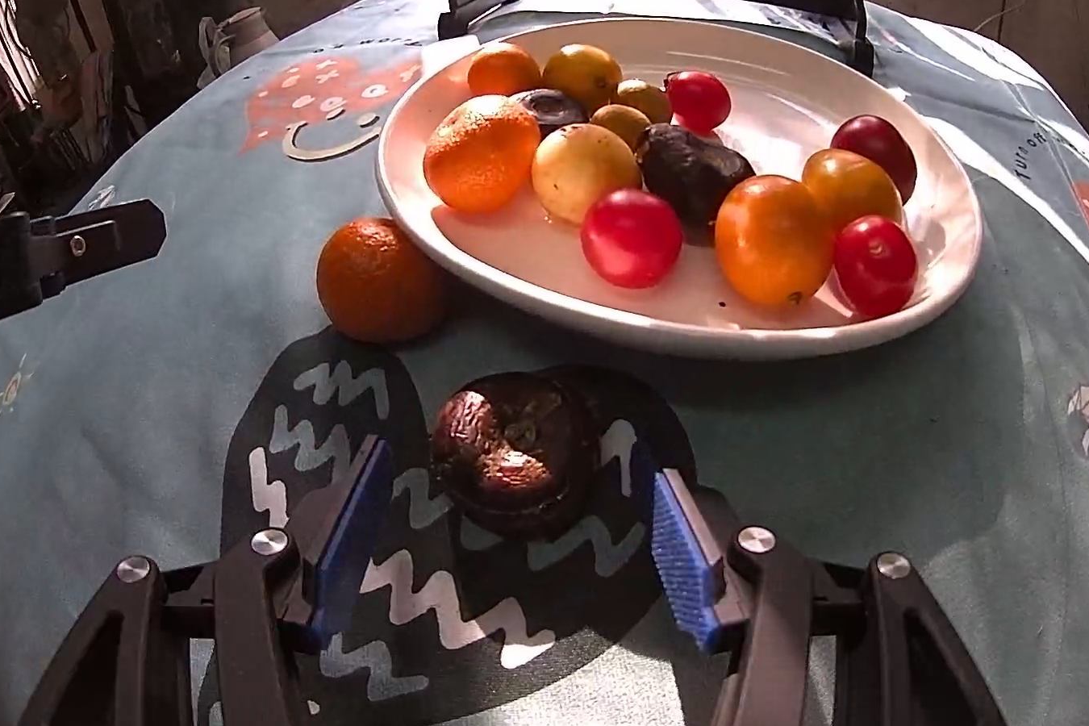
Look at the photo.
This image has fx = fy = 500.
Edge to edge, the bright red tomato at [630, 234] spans 0.030 metres.
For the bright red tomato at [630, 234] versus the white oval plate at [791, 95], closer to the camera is the bright red tomato.
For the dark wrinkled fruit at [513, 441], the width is 0.040 metres.
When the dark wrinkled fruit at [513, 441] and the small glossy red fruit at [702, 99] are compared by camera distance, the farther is the small glossy red fruit.
